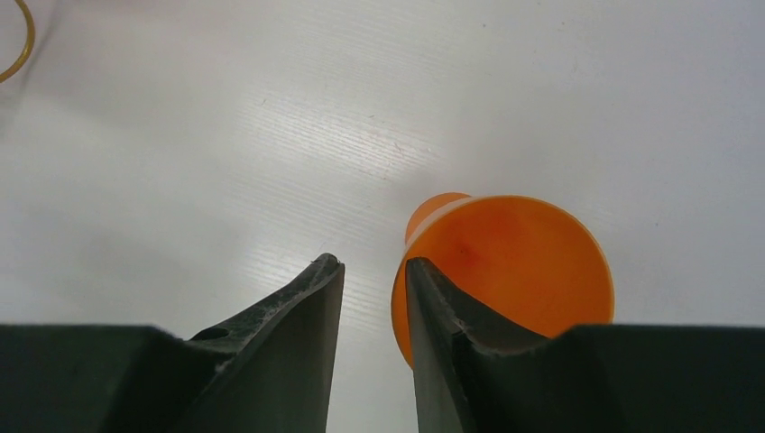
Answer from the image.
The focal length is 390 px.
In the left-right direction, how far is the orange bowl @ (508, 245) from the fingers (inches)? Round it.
Right 2in

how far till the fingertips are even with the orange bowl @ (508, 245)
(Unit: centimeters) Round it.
2cm

